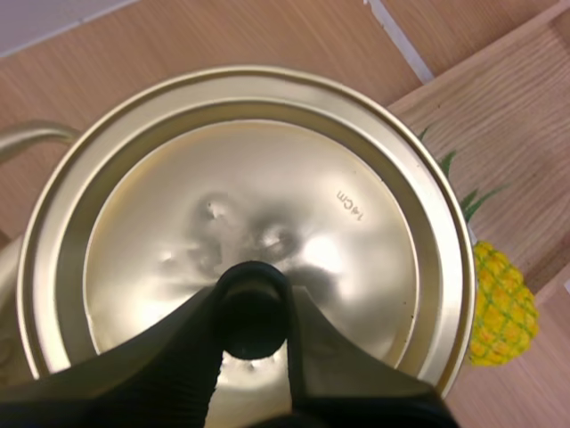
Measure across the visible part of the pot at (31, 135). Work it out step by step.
Physical size ≈ 16.4 cm
Edge pixels: (32, 217), (469, 235)
Size in the image = √((469 − 32)² + (235 − 217)²) = 437 px
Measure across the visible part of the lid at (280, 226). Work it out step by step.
Physical size ≈ 16.3 cm
Edge pixels: (34, 217), (466, 234)
Size in the image = √((466 − 34)² + (234 − 217)²) = 432 px
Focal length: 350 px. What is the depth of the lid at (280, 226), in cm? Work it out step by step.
Depth = focal length × physical size / size in the image = 350 × 16.3 / 432 = 13.2 cm
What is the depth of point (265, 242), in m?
0.140
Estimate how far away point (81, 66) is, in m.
0.210
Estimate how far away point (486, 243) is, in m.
0.184
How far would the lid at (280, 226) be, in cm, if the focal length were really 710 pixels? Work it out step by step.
Depth = focal length × physical size / size in the image = 710 × 16.3 / 432 = 26.8 cm
